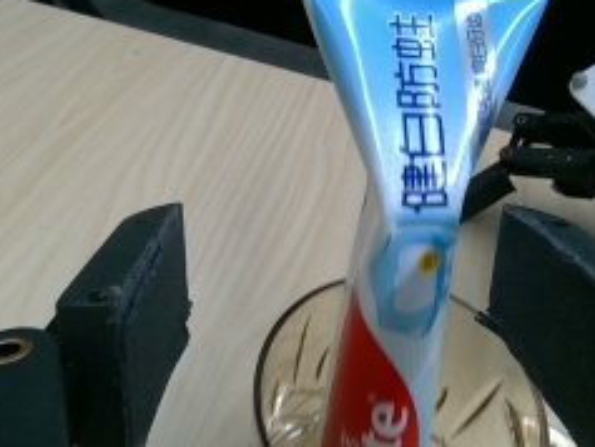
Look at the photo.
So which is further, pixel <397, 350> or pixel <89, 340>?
pixel <397, 350>
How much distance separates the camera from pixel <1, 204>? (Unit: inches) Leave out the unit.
11.7
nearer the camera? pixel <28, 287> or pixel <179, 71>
pixel <28, 287>
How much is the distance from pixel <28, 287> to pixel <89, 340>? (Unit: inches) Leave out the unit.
8.7
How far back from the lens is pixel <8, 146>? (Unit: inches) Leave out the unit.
12.9
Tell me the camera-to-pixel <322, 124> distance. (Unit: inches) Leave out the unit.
15.0
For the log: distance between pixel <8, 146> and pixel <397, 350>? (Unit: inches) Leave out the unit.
11.9
